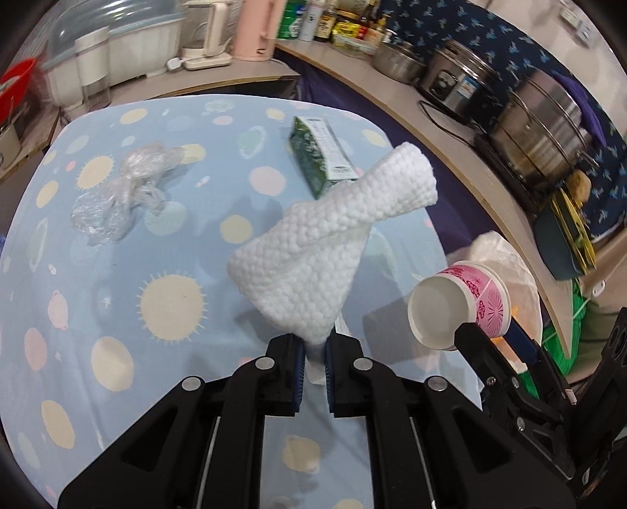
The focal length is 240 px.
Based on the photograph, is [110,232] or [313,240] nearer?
[313,240]

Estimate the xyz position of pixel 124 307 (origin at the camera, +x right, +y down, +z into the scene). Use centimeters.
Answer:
(-17.3, 4.8, 16.5)

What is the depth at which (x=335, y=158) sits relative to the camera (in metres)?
0.270

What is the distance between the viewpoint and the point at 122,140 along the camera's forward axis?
0.243m

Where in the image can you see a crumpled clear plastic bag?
[118,196]

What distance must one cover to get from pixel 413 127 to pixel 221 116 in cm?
39.1

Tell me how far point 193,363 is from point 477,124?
3.727ft

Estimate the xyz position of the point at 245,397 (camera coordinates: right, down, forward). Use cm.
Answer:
(-2.0, 4.0, 5.7)

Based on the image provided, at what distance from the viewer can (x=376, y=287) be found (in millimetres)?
260

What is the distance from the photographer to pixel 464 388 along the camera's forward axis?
0.771ft

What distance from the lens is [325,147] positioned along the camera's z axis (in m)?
0.273

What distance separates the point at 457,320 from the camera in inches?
4.92

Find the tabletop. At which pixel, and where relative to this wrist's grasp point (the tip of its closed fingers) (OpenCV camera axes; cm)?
(118, 298), offset (-18.2, 0.6, 3.5)

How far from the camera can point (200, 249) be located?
21.7cm

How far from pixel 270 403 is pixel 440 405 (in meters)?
0.052

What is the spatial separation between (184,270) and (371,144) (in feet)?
1.205

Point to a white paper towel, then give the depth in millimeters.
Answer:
(325,251), 84 millimeters

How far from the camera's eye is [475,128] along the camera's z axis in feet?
2.264

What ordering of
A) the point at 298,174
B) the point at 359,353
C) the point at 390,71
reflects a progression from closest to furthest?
1. the point at 359,353
2. the point at 298,174
3. the point at 390,71

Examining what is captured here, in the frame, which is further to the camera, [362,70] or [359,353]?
[362,70]
